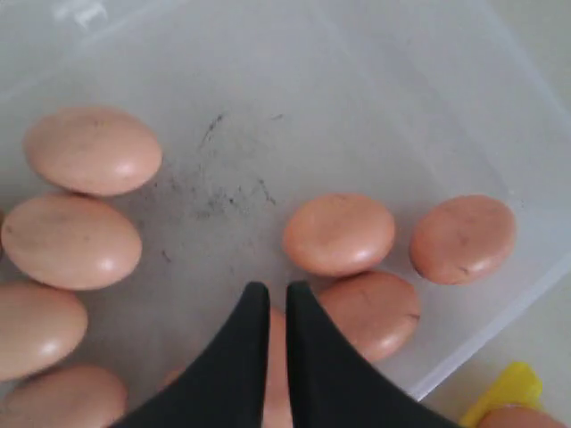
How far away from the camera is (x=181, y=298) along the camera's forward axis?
22.9 cm

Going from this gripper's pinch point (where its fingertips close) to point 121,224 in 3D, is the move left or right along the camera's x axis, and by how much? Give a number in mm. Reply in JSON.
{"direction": "left", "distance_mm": 72}

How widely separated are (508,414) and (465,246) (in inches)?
3.32

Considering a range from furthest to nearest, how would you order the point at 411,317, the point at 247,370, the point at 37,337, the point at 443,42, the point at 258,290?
the point at 443,42 > the point at 411,317 > the point at 37,337 > the point at 258,290 > the point at 247,370

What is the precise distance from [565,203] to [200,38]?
243 millimetres

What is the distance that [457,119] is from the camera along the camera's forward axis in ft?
0.888

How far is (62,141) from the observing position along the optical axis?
0.618ft

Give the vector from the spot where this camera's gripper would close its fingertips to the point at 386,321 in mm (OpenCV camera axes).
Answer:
(48, 26, 84)

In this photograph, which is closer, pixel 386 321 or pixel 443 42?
pixel 386 321

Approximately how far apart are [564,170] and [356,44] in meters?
0.153

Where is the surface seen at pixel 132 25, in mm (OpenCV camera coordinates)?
(-83, -94, 244)

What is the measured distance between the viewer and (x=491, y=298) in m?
0.261

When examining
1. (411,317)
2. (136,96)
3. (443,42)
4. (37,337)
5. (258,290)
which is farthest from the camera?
(443,42)

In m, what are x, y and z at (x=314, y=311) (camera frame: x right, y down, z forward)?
(0.007, 0.026, 0.098)

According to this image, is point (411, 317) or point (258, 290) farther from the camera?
point (411, 317)

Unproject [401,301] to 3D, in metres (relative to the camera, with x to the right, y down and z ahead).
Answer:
(0.055, 0.050, 0.208)

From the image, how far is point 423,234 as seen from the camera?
0.738 feet

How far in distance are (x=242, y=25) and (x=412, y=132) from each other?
119 millimetres

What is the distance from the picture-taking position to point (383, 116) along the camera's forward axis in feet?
0.863

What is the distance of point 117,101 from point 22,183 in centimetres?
6.3

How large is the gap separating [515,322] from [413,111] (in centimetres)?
13.8

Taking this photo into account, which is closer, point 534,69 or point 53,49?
point 53,49

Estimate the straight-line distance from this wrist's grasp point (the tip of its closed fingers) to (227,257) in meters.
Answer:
0.119

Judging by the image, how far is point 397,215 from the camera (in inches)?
10.07

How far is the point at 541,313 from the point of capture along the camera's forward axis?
0.869 feet

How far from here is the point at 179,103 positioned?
0.244 meters

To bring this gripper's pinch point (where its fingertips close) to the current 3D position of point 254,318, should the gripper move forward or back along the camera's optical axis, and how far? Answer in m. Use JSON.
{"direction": "back", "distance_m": 0.026}
